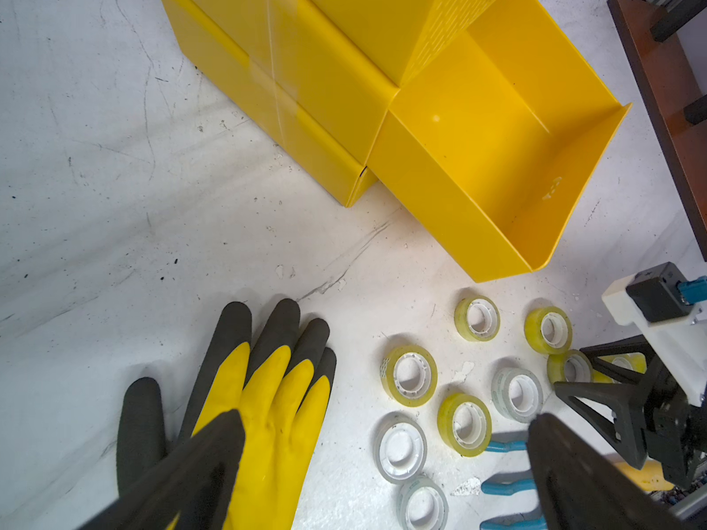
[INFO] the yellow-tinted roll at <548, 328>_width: 5.4 centimeters
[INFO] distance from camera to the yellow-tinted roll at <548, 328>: 33.1 centimeters
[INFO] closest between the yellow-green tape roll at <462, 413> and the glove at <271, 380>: the glove
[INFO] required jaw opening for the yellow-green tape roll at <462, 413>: 5.0 centimeters
